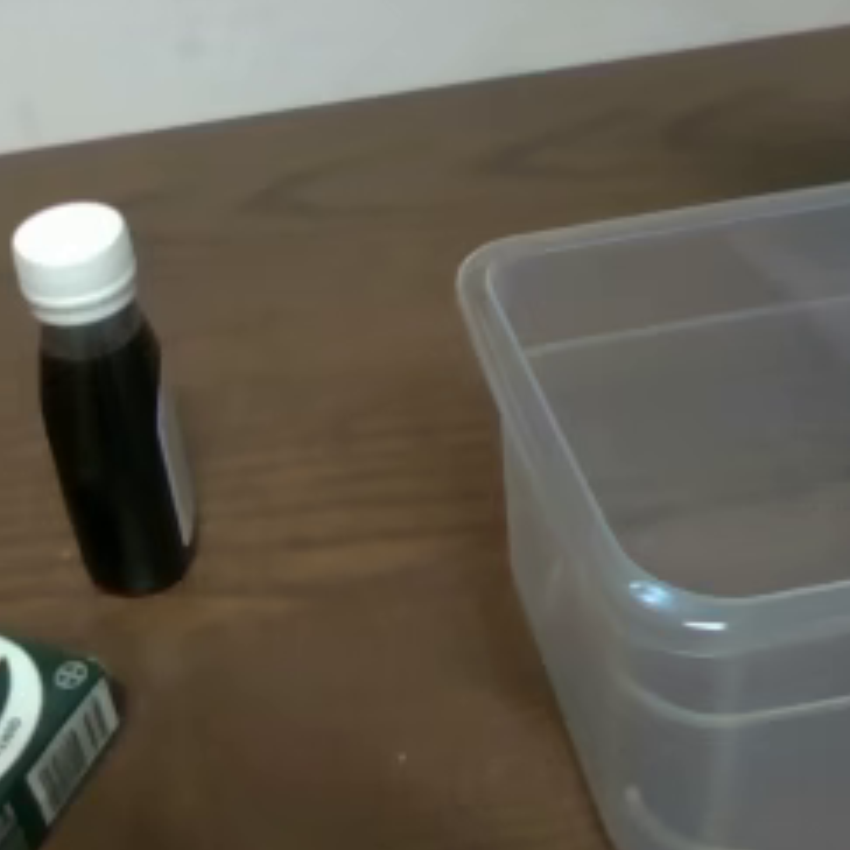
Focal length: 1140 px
**Question:** the depth at the bottle at pixel (106, 404)?
**Answer:** About 29.8 cm

**Question:** The bottle at pixel (106, 404) less wide than 6.7 cm?
**Answer:** Yes

